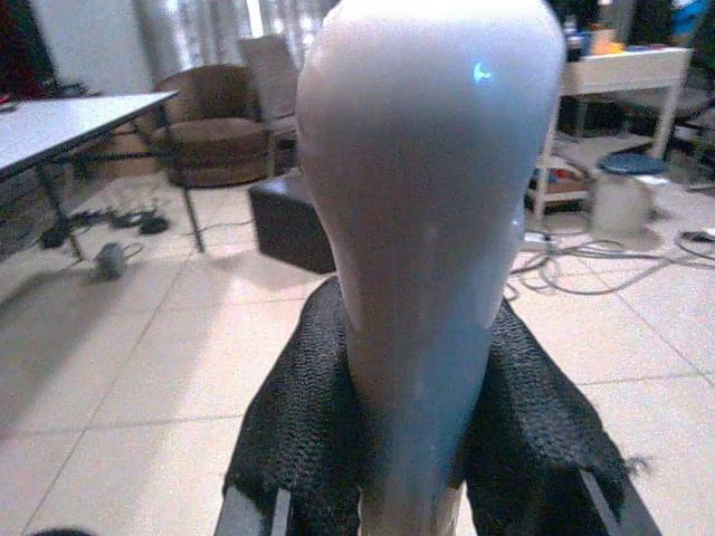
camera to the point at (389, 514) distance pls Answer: 7.3 cm
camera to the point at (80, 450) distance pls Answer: 101.1 cm
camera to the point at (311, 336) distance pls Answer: 7.1 cm
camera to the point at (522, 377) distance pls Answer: 6.1 cm
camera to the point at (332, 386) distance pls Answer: 6.0 cm
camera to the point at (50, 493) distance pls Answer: 93.3 cm
